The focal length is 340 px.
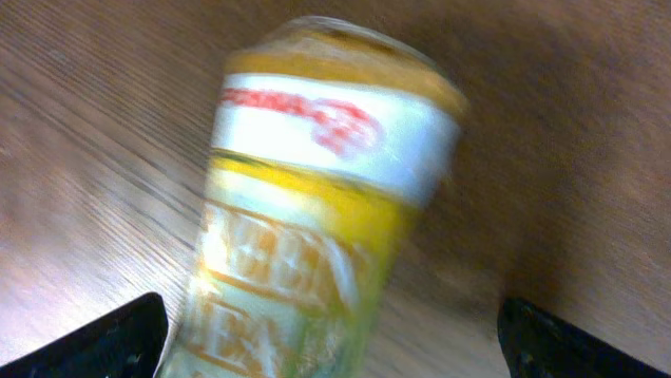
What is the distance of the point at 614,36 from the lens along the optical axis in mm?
86

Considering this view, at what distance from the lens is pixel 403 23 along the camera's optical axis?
4.05 inches

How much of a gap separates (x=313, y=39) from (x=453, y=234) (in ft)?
0.220

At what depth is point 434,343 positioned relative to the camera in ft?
0.345

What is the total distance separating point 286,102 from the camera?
6.7 cm

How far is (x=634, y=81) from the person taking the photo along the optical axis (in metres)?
0.086

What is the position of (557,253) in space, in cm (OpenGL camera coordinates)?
(6.1, -1.8, -9.3)

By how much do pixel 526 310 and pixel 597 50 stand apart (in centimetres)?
6.9

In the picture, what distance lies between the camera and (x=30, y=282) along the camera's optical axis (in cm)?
16.8

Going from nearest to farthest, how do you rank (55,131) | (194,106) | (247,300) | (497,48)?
(247,300) → (497,48) → (194,106) → (55,131)

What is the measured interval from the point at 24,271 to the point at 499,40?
230mm

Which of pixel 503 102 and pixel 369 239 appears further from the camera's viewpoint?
pixel 503 102

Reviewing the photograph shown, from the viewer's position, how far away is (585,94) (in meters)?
0.089

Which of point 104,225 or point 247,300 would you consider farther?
point 104,225

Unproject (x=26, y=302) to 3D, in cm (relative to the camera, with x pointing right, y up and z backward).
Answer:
(-15.5, -5.7, -16.9)

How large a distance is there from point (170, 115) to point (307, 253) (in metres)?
0.097

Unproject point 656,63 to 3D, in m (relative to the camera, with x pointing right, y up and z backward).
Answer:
(0.079, 0.031, -0.084)

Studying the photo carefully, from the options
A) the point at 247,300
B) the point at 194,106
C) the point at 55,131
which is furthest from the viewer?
the point at 55,131

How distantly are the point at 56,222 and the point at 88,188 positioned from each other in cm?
2.8

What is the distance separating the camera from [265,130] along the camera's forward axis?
0.225ft

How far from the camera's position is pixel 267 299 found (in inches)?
2.73

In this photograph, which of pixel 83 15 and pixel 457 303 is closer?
pixel 457 303

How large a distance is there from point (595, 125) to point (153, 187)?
0.151m
